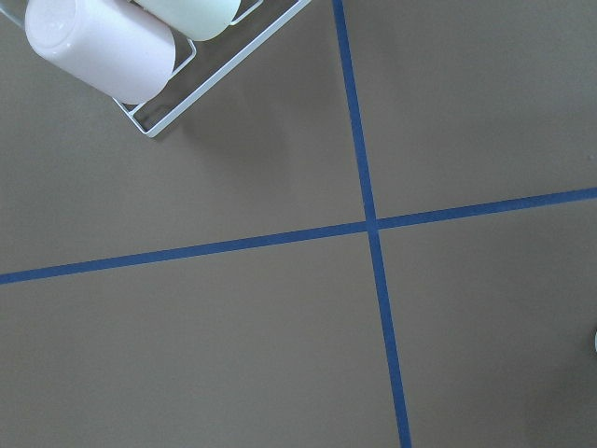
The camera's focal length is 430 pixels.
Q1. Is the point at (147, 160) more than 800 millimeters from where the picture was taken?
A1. No.

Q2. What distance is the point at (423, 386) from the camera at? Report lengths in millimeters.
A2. 396

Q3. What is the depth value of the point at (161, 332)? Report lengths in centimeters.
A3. 42.2

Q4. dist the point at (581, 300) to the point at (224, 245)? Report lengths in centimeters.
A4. 33.1

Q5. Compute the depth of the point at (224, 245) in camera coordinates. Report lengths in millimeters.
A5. 422

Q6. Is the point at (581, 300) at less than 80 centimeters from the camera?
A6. Yes.

